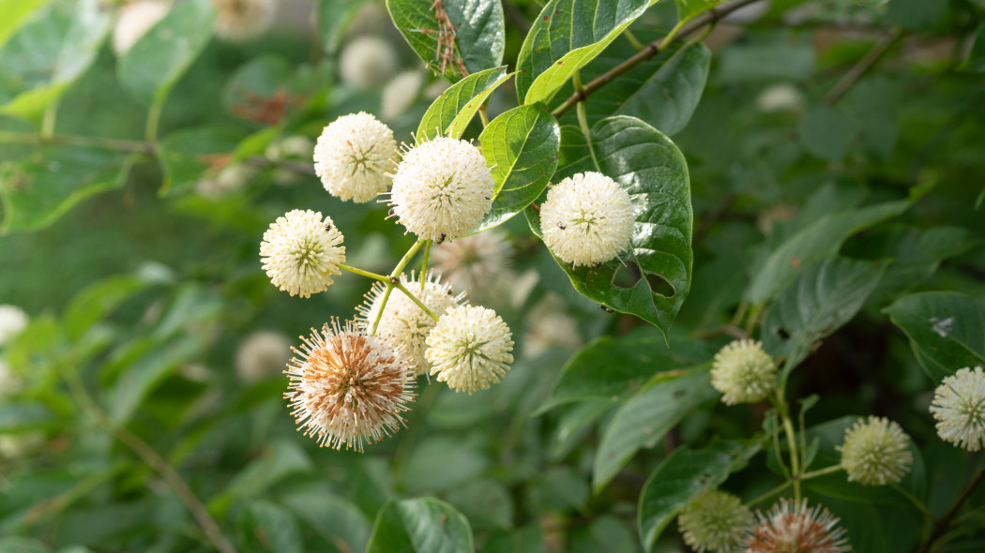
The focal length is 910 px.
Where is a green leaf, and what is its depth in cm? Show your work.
Position in the image: (652, 219)
Opposite edges: (621, 115), (664, 332)
Size in the image = sqrt((664 - 621)^2 + (332 - 115)^2) = 221 px
Real size: about 5.6 cm
Depth = focal length * real size / size in the image = 910 * 5.6 / 221 = 23.1 cm
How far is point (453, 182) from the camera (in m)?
0.217
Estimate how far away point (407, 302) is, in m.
0.246
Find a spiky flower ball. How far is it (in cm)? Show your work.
Position in the image: (349, 387)
Opposite edges: (291, 363), (408, 410)
Size in the image = sqrt((408 - 291)^2 + (410 - 363)^2) = 126 px
Real size: about 3.2 cm
Depth = focal length * real size / size in the image = 910 * 3.2 / 126 = 23.1 cm
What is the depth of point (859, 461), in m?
0.260
